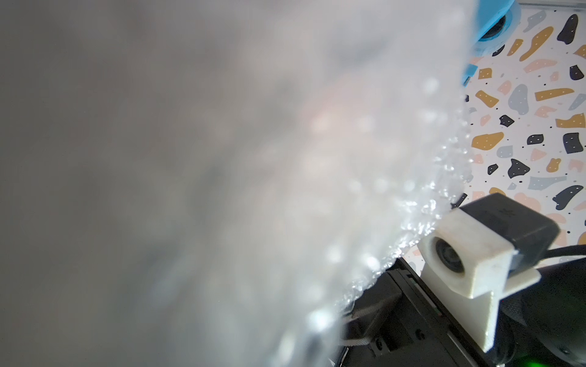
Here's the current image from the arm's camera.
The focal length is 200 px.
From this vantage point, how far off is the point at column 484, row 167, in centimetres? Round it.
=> Estimated at 53 cm.
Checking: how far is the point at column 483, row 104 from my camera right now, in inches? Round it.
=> It's roughly 20 in from the lens.
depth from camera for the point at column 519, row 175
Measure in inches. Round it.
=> The camera is 20 in from the point at column 519, row 175.
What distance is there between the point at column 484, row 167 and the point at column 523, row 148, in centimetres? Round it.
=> Around 8 cm.
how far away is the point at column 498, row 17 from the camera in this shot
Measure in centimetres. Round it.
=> Estimated at 20 cm.
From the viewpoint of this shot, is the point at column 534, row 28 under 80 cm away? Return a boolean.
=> True
